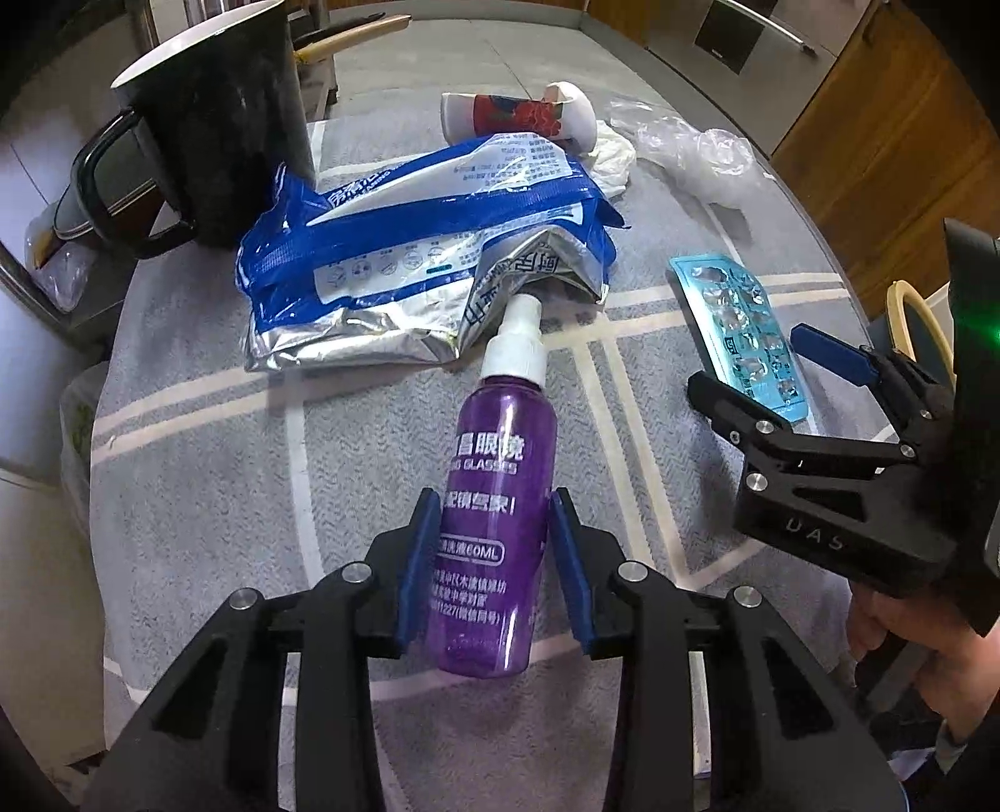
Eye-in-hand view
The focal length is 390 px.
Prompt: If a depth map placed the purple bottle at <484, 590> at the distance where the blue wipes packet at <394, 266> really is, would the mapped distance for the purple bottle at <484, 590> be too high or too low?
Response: Too high

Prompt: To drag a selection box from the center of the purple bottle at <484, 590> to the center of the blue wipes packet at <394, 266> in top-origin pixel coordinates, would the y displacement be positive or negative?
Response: Negative

